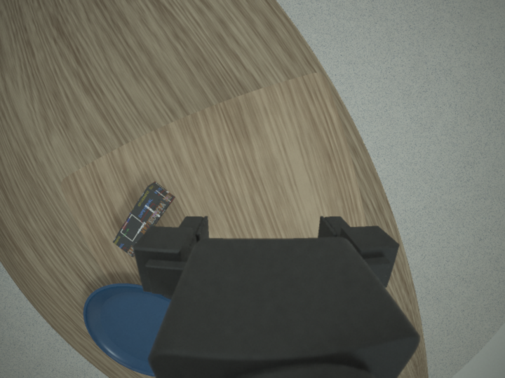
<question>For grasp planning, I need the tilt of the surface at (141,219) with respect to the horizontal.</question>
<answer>~0 deg.</answer>
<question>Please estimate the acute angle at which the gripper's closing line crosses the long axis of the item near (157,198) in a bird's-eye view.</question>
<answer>~51 deg.</answer>
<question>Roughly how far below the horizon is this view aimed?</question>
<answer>~77 deg.</answer>
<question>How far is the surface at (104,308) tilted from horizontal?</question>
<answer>~2 deg.</answer>
